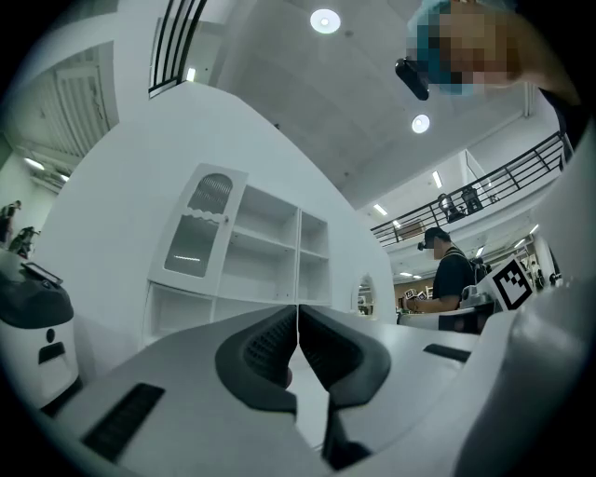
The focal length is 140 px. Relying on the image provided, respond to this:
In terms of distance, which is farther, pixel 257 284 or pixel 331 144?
pixel 331 144

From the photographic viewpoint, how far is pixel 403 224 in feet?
13.146

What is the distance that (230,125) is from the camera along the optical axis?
126.8 cm

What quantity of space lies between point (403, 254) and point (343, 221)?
3.327 metres

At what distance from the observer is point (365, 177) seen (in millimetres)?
5168

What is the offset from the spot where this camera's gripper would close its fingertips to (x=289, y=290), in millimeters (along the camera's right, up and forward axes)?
(-59, -268, 701)

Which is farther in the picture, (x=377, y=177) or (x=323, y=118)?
(x=377, y=177)

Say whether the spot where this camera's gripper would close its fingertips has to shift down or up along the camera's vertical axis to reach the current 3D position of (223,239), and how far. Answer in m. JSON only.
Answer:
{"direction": "up", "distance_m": 0.040}

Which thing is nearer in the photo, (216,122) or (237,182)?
(237,182)

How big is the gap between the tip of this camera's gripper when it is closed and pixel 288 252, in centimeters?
82.1

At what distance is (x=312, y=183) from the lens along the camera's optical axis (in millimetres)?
1749

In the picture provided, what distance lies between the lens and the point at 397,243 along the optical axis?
3.907 m

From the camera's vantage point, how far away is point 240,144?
4.116 ft

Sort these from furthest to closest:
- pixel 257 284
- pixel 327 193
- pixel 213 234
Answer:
1. pixel 327 193
2. pixel 257 284
3. pixel 213 234

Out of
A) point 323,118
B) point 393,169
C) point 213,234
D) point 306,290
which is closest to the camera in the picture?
point 213,234

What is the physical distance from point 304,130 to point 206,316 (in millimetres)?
5180

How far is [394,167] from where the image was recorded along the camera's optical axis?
4241 millimetres

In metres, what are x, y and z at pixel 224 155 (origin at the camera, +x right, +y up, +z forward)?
(-0.666, 0.749, 1.098)

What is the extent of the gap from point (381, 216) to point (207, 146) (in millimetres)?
6832

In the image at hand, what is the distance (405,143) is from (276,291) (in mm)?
5870

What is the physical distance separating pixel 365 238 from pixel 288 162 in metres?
1.594

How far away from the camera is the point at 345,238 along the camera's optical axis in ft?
5.724

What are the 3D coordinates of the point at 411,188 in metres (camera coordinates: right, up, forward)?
(4.576, 1.948, 4.614)

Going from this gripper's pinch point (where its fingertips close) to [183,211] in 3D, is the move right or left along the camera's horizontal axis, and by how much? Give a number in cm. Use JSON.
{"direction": "left", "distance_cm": 54.7}

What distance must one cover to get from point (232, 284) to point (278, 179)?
1.101 m

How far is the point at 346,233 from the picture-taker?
179.5 cm

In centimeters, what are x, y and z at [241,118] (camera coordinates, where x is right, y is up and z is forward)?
(-72.3, 152.7, 142.9)
